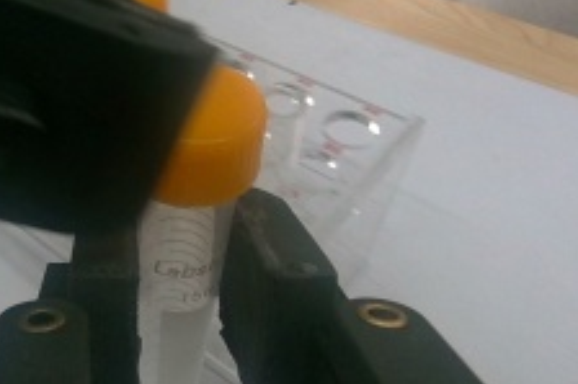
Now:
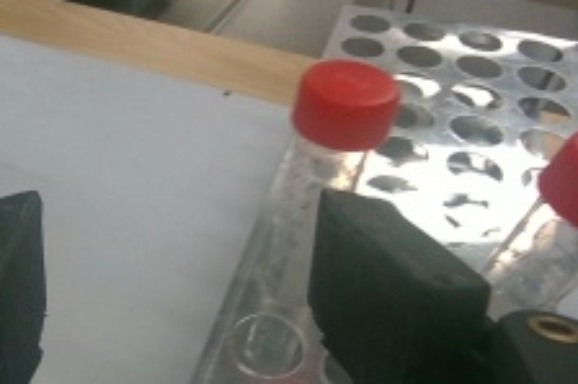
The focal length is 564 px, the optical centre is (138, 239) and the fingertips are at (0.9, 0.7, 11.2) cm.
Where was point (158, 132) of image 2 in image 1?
[560, 163]
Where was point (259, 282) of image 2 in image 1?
out of view
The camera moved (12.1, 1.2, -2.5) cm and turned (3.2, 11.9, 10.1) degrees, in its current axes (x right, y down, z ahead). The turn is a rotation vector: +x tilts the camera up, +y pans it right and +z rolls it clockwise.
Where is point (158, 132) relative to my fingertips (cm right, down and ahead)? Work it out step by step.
Match in image 1: (560, 163)
Lens distortion: small
Corrected for the turn = (560, 163) rotated by (-3.2, -11.9, -10.1) degrees = (384, 147)
Parallax in x = 384 - 158 = 226 px
Pixels from centre = 384 - 138 = 246 px
Depth = (focal length * move right - pixels from centre * move ahead) / parallax = (564 * 12.1 - 246 * (-2.5)) / 226 = (6824.4 - (-615)) / 226 = 7439.4 / 226 = 32.9 cm
Right of the camera = (x - centre x) * depth / focal length = (158 - 138) * 32.9 / 564 = 1.2 cm
Down from the camera = (y - centre y) * depth / focal length = (132 - 239) * 32.9 / 564 = -6.2 cm
From the fingertips = (right, down, depth) - fingertips = (1.2, -6.2, 32.9) - (0.9, 0.7, 11.2) = (0.3, -6.9, 21.7) cm
Is that point where the fingertips would close? no
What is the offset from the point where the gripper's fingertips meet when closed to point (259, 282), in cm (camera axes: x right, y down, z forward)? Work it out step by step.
Match in image 1: out of view, so can't triangulate
Depth ~ 16.0 cm
Right of the camera = (x - centre x) * depth / focal length = (259 - 138) * 16.0 / 564 = 3.4 cm
Down from the camera = (y - centre y) * depth / focal length = (282 - 239) * 16.0 / 564 = 1.2 cm
From the fingertips = (right, down, depth) - fingertips = (3.4, 1.2, 16.0) - (0.9, 0.7, 11.2) = (2.5, 0.5, 4.8) cm
Is that point where the fingertips would close? no
